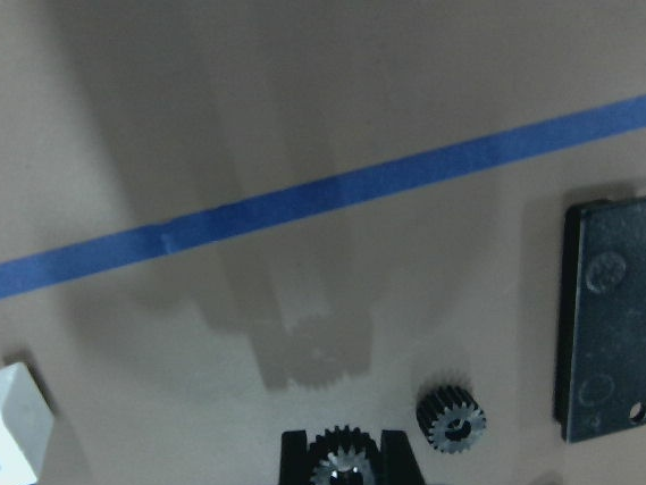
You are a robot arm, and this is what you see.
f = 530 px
> Range to the small black toothed gear at [452, 420]? In centimeters, please.
18.5 cm
> What's the actual width across the small black toothed gear at [452, 420]? In centimeters, please.
2.1 cm
